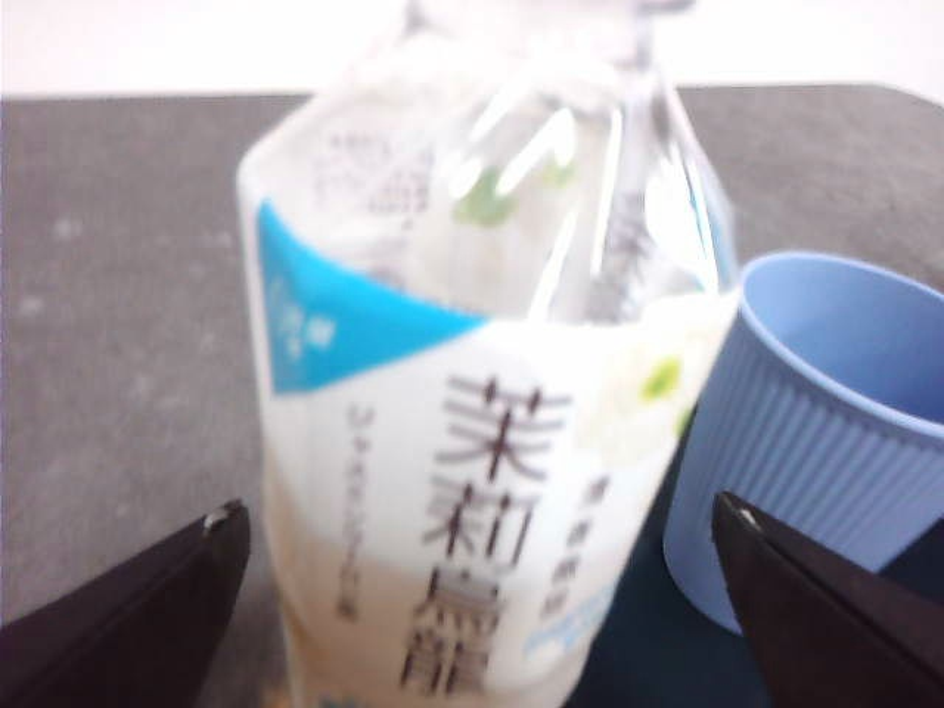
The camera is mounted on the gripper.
the bottle distance to camera: 71 millimeters.
hand-cam up/down offset from the gripper's centerline to the bottle: 39 millimeters up.
